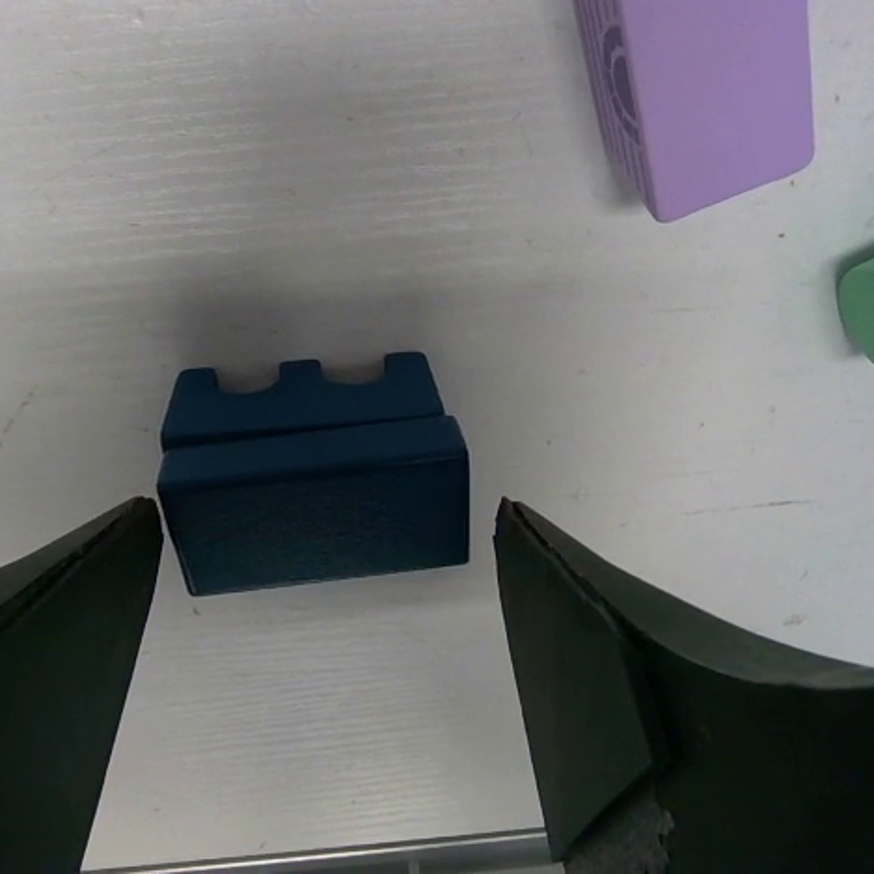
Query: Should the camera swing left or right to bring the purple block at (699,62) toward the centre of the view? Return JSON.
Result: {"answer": "right"}
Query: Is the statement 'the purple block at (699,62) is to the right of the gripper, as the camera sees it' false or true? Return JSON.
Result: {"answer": "true"}
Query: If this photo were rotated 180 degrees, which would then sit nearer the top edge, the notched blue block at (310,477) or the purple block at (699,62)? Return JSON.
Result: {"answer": "the notched blue block"}
